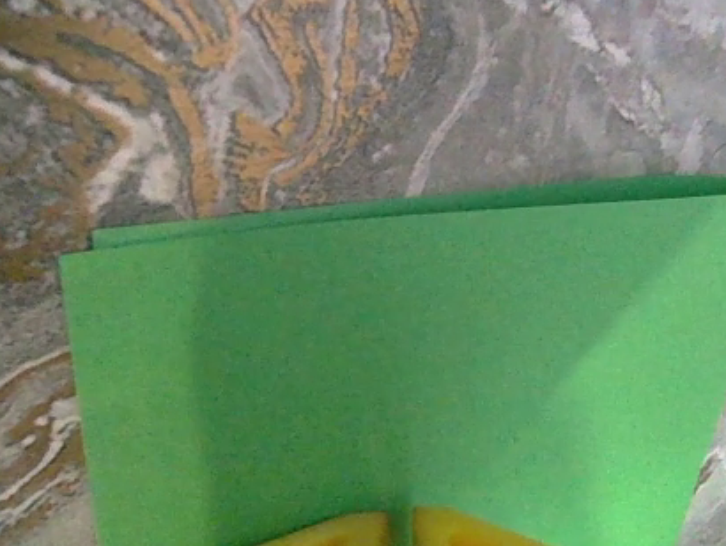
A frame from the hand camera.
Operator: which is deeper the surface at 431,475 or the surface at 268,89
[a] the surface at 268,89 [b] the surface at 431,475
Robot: b
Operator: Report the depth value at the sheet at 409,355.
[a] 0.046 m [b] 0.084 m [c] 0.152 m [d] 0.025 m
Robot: b
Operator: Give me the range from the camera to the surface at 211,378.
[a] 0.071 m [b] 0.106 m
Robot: a
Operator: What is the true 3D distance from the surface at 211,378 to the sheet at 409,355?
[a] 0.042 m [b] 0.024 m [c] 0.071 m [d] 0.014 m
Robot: b
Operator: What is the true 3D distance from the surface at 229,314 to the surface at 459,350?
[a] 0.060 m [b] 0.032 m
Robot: b
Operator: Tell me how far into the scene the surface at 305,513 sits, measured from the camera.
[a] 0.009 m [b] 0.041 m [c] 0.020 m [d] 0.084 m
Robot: d
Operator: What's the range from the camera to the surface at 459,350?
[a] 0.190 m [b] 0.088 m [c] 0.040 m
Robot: b
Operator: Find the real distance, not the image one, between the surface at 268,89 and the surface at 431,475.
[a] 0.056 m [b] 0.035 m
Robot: a
